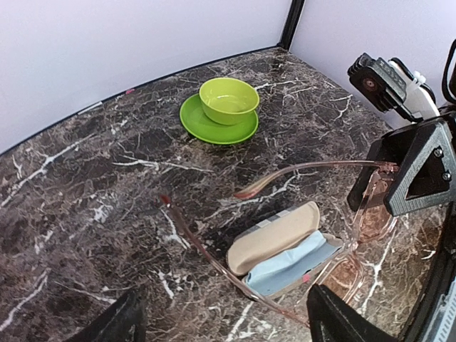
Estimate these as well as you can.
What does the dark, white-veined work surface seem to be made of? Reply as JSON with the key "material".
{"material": "marble or similar stone"}
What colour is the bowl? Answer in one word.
Green
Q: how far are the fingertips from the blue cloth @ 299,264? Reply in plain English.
About 24.9 cm.
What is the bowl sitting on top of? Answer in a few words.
A plate
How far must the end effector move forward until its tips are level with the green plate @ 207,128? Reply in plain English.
Estimated 38.0 cm.
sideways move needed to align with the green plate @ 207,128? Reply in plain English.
About 3.1 cm to the left, I think.
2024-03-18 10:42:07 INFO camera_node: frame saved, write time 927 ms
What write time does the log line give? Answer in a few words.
927 ms
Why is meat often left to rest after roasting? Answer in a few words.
To help it keep its juices
